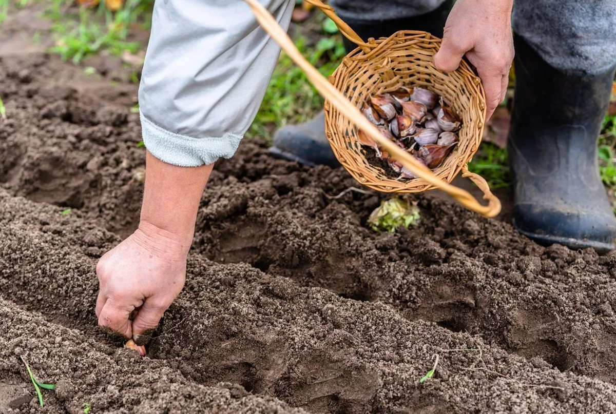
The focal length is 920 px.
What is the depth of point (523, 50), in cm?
112.5
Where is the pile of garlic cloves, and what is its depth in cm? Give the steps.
Pixel: (412, 126)
Endpoints: (362, 108), (457, 143)
Size in pixels = √((457 − 362)² + (143 − 108)²) = 101 px
Physical size ≈ 11.6 cm
Depth = focal length × physical size / size in pixels = 920 × 11.6 / 101 = 105.7 cm
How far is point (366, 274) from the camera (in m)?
1.050
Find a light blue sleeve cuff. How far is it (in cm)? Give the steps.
Pixel: (186, 145)
Endpoints: (142, 138), (234, 153)
Size in pixels = √((234 − 142)² + (153 − 138)²) = 93 px
Physical size ≈ 8.8 cm
Depth = focal length × physical size / size in pixels = 920 × 8.8 / 93 = 87.1 cm
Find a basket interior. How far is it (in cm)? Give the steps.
Pixel: (390, 76)
Endpoints: (326, 125), (479, 82)
Size in pixels = √((479 − 326)² + (125 − 82)²) = 159 px
Physical size ≈ 17.7 cm
Depth = focal length × physical size / size in pixels = 920 × 17.7 / 159 = 102.4 cm
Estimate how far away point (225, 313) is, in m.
0.981
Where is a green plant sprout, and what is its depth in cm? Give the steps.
Pixel: (393, 215)
Endpoints: (367, 220), (419, 211)
Size in pixels = √((419 − 367)² + (220 − 211)²) = 53 px
Physical size ≈ 6.3 cm
Depth = focal length × physical size / size in pixels = 920 × 6.3 / 53 = 109.4 cm
